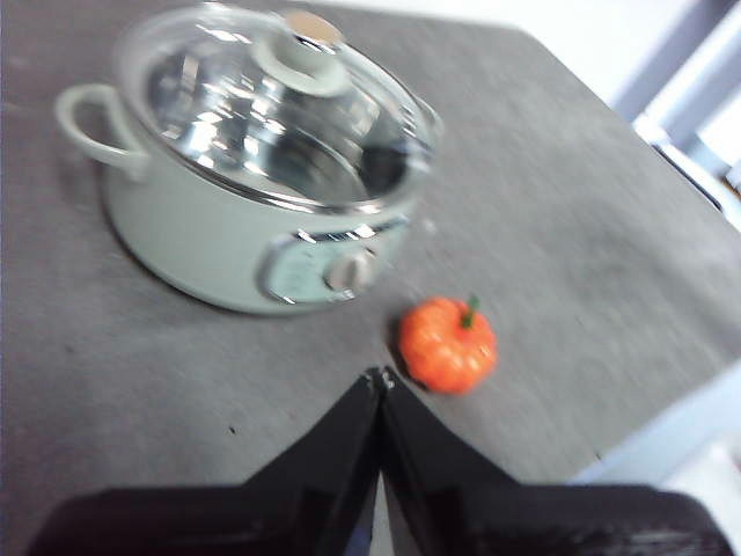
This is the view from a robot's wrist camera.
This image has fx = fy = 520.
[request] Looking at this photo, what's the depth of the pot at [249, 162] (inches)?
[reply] Its depth is about 20.4 inches.
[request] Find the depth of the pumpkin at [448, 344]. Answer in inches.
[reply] 17.0 inches from the camera.
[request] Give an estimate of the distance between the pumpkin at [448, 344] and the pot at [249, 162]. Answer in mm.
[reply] 265 millimetres or so.
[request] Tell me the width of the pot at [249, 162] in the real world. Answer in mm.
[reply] About 244 millimetres.
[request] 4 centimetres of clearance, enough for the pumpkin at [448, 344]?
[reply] no
